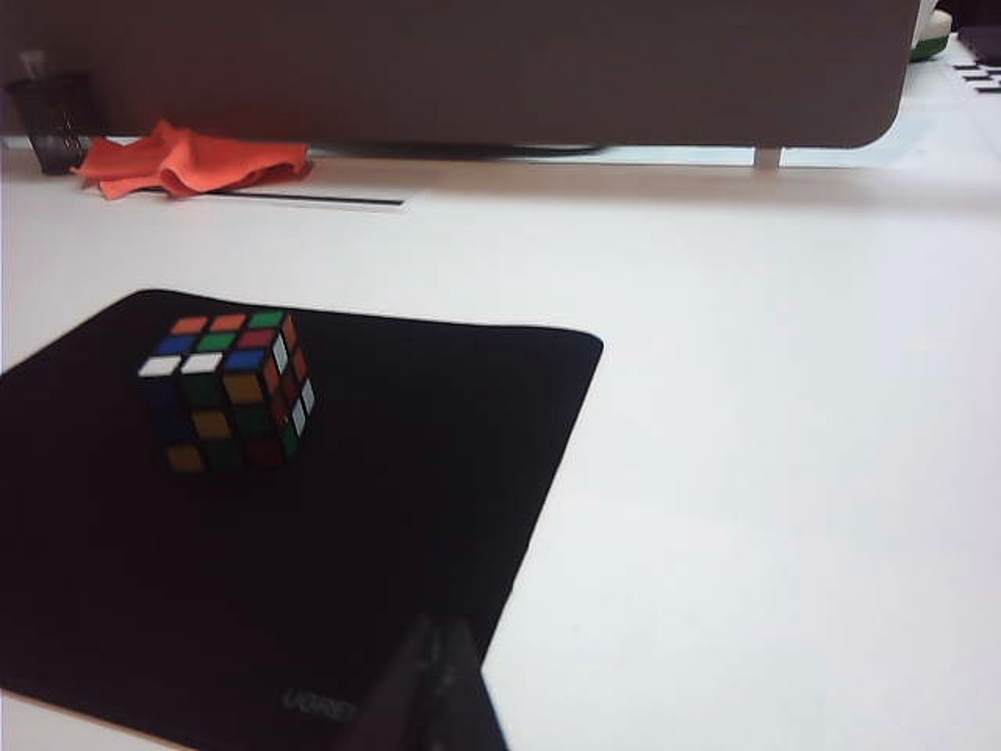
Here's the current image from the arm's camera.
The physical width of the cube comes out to 0.080 m.
